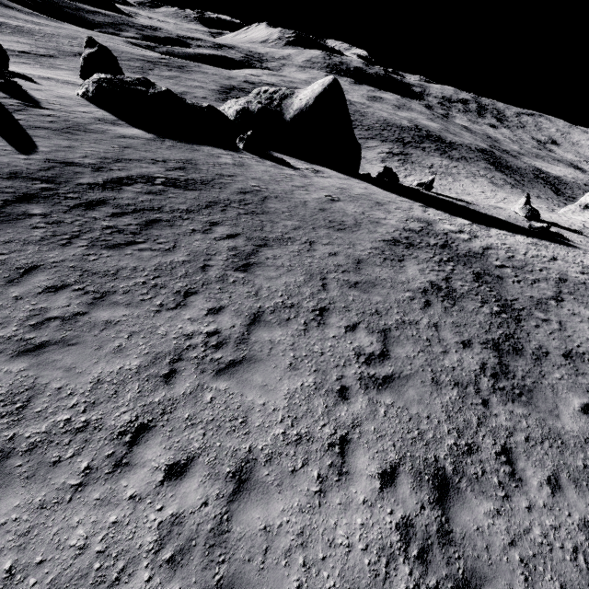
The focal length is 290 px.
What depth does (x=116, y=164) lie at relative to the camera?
13508 millimetres

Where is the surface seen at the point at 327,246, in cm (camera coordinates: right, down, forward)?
(140, -207, 1263)

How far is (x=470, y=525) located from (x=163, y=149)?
19478mm

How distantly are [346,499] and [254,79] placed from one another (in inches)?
3445

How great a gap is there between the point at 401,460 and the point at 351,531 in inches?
73.0

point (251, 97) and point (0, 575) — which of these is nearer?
point (0, 575)

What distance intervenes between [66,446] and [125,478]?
1.22 metres

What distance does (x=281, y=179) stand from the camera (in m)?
17.4

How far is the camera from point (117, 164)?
13531 mm

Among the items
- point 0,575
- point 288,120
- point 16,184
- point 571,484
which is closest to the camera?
point 0,575

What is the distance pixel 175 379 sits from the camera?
21.6 feet

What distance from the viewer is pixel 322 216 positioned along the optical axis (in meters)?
14.7

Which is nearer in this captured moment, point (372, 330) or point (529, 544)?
point (529, 544)

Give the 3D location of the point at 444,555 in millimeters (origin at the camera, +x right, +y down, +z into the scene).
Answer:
(2648, 4620, 5215)

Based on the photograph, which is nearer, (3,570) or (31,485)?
(3,570)

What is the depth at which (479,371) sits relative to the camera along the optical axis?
9.01m

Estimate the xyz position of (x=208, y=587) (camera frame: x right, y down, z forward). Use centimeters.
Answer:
(-125, 426, 428)

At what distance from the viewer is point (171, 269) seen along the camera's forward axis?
928cm

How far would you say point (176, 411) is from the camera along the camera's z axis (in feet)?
19.9

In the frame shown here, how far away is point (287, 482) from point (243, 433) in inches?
49.6

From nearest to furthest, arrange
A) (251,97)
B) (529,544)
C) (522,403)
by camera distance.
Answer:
(529,544)
(522,403)
(251,97)

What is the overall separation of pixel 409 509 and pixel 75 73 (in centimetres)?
5873

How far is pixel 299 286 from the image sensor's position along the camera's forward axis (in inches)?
398
